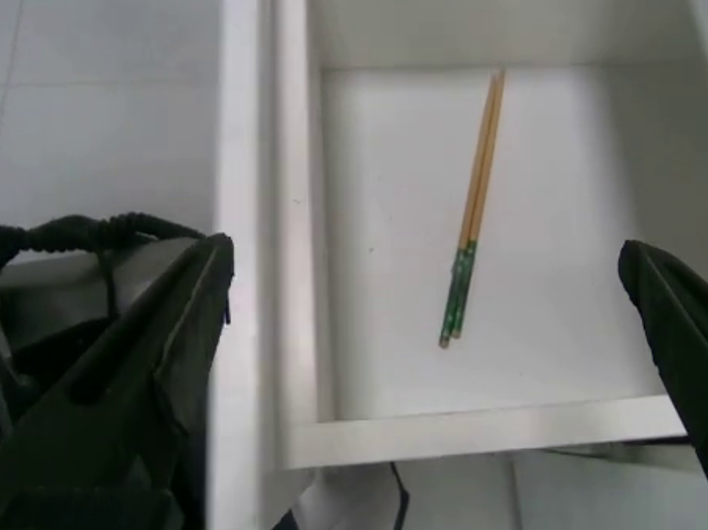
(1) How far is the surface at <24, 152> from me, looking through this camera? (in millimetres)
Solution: about 861 mm
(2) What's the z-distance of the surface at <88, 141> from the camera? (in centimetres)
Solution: about 85.6 cm
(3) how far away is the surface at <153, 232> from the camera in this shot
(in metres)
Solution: about 0.601 m
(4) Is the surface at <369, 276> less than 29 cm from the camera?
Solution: no
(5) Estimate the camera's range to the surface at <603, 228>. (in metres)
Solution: about 0.390 m
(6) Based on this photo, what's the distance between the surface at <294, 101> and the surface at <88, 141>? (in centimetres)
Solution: about 70.1 cm
